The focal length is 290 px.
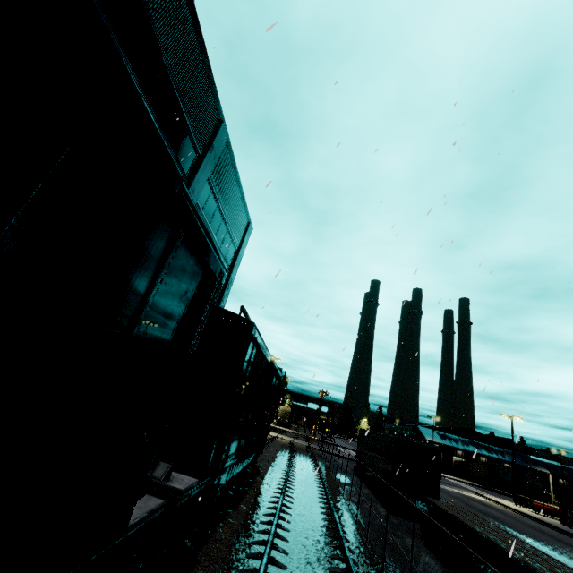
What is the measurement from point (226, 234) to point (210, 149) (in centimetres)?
570

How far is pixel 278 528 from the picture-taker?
8.59 m

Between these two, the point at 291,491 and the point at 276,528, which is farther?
the point at 291,491

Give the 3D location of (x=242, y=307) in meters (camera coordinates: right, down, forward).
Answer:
(-1.15, 0.54, 7.41)

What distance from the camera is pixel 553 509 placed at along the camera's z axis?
3372 centimetres

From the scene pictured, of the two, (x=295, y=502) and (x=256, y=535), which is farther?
(x=295, y=502)

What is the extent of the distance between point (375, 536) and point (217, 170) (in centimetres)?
1726

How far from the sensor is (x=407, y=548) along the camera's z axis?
1134cm

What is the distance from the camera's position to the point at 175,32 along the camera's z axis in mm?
9703

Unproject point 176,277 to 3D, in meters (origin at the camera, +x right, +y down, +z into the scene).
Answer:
(-1.25, -0.10, 3.25)

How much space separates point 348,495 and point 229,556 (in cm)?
1289

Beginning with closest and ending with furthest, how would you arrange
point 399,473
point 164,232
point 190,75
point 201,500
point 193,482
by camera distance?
point 164,232, point 193,482, point 201,500, point 190,75, point 399,473

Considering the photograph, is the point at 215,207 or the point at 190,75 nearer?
the point at 190,75

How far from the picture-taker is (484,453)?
60281mm

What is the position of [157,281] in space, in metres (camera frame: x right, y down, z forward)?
(-1.27, -0.05, 2.82)

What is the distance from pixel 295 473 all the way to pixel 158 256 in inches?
734

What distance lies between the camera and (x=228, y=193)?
16766mm

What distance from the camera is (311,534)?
8844 mm

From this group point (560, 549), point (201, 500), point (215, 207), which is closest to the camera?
point (201, 500)

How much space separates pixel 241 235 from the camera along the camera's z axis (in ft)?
66.8

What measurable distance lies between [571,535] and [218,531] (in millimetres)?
34146

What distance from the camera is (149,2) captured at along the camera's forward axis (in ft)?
27.7

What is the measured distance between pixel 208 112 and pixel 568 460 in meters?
107
